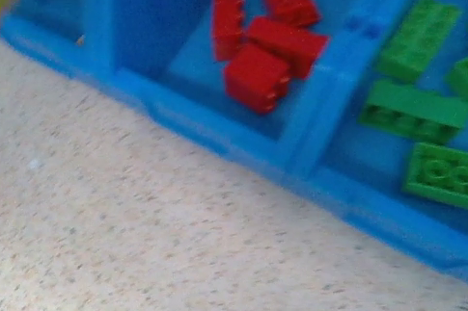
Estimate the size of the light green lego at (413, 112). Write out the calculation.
Actual span ≈ 6.4 cm
Edge pixels: (366, 100), (464, 126)
Span in the image = √((464 - 366)² + (126 - 100)²) = 101 px
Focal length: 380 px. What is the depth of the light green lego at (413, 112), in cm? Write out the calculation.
Depth = focal length · actual span / span in the image = 380 · 6.4 / 101 = 24.1 cm
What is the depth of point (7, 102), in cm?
34.6
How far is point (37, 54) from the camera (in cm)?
31.1
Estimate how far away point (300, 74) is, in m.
0.30
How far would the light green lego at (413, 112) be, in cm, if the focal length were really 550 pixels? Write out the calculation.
Depth = focal length · actual span / span in the image = 550 · 6.4 / 101 = 34.9 cm
